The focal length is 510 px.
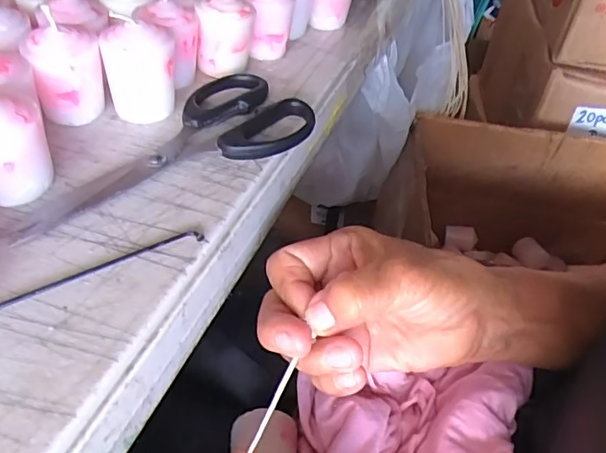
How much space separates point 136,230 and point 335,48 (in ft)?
0.765

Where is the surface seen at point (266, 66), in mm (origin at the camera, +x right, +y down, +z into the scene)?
(-25, -111, 355)

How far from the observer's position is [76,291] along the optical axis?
208mm

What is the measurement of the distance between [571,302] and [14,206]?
0.964ft

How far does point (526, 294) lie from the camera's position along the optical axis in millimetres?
269

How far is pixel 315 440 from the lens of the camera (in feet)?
0.920

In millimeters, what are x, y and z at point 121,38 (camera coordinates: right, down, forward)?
(-96, -100, 270)

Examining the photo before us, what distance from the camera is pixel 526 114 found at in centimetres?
79.1

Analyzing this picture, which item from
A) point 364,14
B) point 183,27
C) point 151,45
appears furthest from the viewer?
point 364,14

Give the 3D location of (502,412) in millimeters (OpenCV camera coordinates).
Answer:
(107, 100, 274)

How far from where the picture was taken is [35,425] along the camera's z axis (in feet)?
0.551

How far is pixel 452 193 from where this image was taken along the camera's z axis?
0.760m

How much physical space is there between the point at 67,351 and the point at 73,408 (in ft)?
0.076

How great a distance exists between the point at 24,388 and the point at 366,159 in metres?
0.516

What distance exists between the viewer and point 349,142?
0.616 m

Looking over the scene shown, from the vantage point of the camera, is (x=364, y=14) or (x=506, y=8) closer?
(x=364, y=14)

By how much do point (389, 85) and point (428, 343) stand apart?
32.3cm

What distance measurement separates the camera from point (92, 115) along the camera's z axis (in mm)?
290

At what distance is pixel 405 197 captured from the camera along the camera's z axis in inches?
24.10

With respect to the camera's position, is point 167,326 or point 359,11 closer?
point 167,326

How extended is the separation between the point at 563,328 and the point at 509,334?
3.7 cm

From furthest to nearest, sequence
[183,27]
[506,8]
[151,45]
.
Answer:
[506,8] → [183,27] → [151,45]
